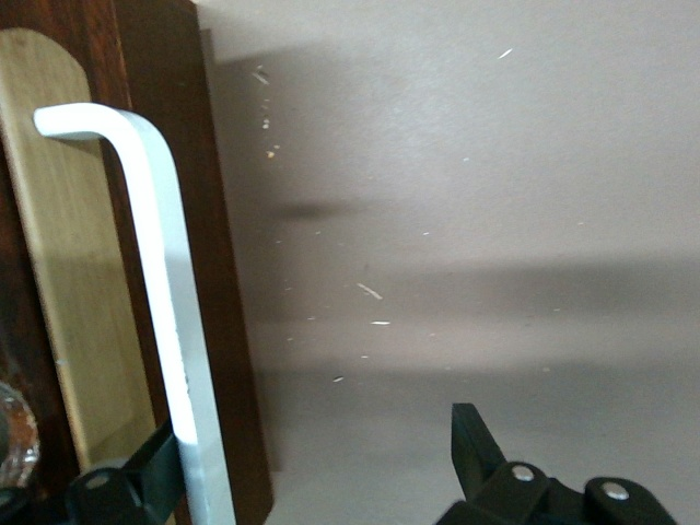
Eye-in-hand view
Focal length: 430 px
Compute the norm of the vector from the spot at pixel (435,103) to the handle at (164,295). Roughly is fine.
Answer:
17cm
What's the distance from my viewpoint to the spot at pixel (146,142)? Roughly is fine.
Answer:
12cm
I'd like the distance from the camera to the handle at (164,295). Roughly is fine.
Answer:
12cm
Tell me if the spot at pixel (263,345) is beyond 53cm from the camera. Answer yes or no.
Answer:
No
